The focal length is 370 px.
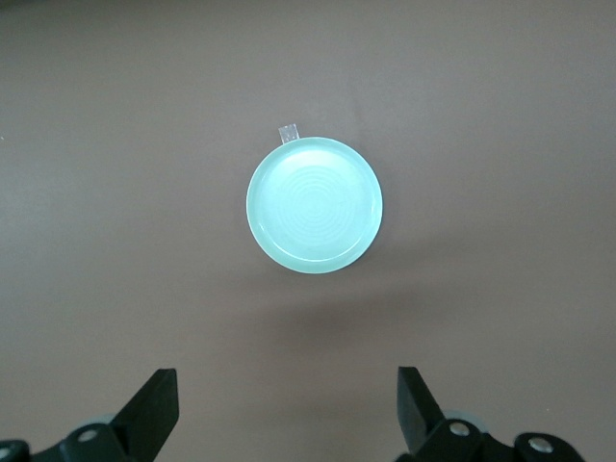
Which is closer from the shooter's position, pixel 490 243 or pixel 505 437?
pixel 490 243

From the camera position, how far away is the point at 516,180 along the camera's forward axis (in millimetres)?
490

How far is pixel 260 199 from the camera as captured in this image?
1.697 feet

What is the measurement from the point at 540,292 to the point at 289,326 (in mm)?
355

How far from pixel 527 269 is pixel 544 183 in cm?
11.8

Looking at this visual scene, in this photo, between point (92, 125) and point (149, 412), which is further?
point (92, 125)

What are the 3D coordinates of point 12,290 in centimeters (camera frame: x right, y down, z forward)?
(-46.6, 8.6, 57.6)

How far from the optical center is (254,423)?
57.8 centimetres

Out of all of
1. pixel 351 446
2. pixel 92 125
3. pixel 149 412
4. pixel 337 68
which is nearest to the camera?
pixel 149 412

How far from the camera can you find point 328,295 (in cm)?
53.8

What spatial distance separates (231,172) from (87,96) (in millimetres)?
230

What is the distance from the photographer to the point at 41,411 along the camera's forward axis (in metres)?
0.605

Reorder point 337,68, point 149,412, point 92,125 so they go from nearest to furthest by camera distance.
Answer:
1. point 149,412
2. point 337,68
3. point 92,125

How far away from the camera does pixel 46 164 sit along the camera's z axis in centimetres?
53.9

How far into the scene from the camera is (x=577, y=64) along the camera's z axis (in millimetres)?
463

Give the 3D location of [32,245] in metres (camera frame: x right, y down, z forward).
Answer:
(-0.423, 0.016, 0.561)

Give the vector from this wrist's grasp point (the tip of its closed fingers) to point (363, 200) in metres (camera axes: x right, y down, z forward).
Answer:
(0.081, -0.109, 0.342)

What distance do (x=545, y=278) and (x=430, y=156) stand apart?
0.231 meters

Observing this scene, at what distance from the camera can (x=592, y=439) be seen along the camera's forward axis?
0.537 m

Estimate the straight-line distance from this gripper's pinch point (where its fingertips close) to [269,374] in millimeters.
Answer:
429

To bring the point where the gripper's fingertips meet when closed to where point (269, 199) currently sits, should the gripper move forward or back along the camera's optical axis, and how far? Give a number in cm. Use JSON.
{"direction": "forward", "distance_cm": 35.2}

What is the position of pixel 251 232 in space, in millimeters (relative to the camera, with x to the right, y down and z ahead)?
(-84, -4, 529)

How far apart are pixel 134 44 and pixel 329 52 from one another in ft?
0.872

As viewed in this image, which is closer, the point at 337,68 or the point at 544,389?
the point at 337,68

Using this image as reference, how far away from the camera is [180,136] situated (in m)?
0.517

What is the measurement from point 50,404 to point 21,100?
474mm

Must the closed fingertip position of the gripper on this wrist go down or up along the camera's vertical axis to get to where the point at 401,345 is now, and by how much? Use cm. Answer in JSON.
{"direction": "down", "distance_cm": 9.7}
